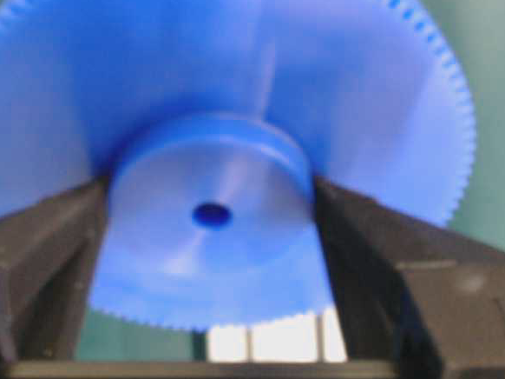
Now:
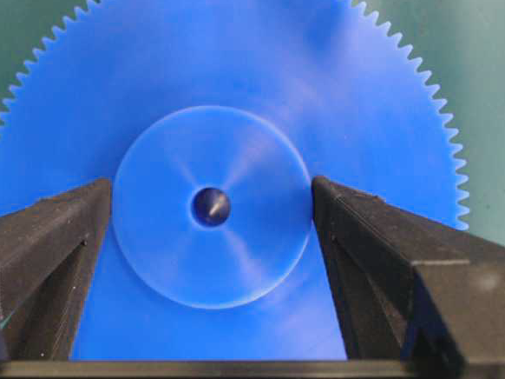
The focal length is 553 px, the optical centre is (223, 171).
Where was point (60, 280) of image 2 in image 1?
on the gripper
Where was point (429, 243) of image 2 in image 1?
on the gripper
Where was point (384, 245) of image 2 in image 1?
on the gripper
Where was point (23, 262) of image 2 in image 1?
on the gripper
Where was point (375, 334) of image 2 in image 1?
on the gripper
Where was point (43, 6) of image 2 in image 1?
out of view
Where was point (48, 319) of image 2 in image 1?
on the gripper
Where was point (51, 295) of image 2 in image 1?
on the gripper
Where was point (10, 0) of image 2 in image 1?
out of view
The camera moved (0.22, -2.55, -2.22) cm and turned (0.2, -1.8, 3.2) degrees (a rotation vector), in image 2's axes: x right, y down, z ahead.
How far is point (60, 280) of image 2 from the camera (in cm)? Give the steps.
Match in image 1: it moves with the camera, so can't triangulate
Estimated depth ≈ 13.5 cm
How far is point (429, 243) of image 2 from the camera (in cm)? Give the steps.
Match in image 1: it moves with the camera, so can't triangulate
Estimated depth ≈ 10.7 cm
